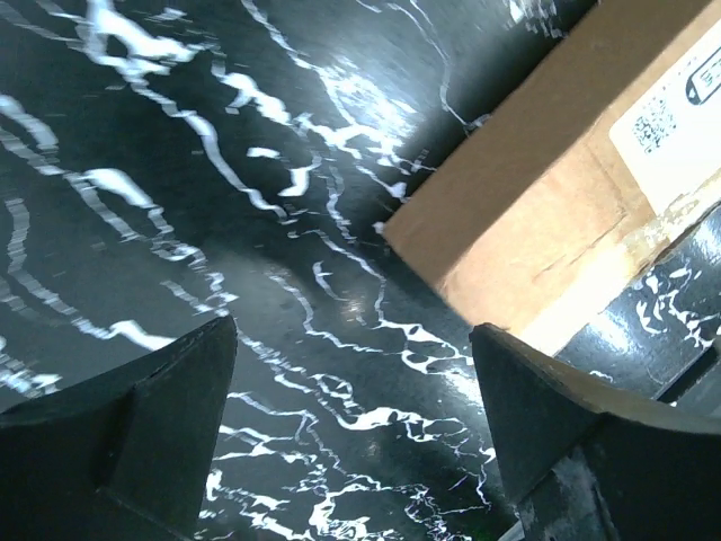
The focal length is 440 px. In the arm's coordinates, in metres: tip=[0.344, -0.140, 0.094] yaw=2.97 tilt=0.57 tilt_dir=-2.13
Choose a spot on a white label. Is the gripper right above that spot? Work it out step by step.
White label: at (667, 138)
Going straight down, the gripper lands at: (319, 259)
Error right in the image ≈ 0.120 m
Error up in the image ≈ 0.064 m
Image right, in the arm's axes = (cos(yaw), sin(yaw)) = (cos(2.97), sin(2.97)) = (-0.985, 0.171)
Image up, in the arm's axes = (-sin(yaw), cos(yaw)) = (-0.171, -0.985)
Move = error right × image right + error up × image up = 0.120 × (-0.985, 0.171) + 0.064 × (-0.171, -0.985) = (-0.129, -0.043) m
New position = tip + move = (0.344, -0.140) + (-0.129, -0.043) = (0.215, -0.183) m
Distance to move = √((-0.129)² + (-0.043)²) = 0.136 m
Lined up (within 0.02 m)? 0.136 ≥ 0.02, so no
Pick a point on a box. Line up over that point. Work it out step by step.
Box: at (589, 171)
Going straight down, the gripper lands at: (319, 259)
Error right in the image ≈ 0.089 m
Error up in the image ≈ 0.052 m
Image right, in the arm's axes = (cos(yaw), sin(yaw)) = (cos(2.97), sin(2.97)) = (-0.985, 0.171)
Image up, in the arm's axes = (-sin(yaw), cos(yaw)) = (-0.171, -0.985)
Move = error right × image right + error up × image up = 0.089 × (-0.985, 0.171) + 0.052 × (-0.171, -0.985) = (-0.097, -0.036) m
New position = tip + move = (0.344, -0.140) + (-0.097, -0.036) = (0.247, -0.176) m
Distance to move = √((-0.097)² + (-0.036)²) = 0.103 m
Lined up before moving (within 0.02 m)? 0.103 ≥ 0.02, so no
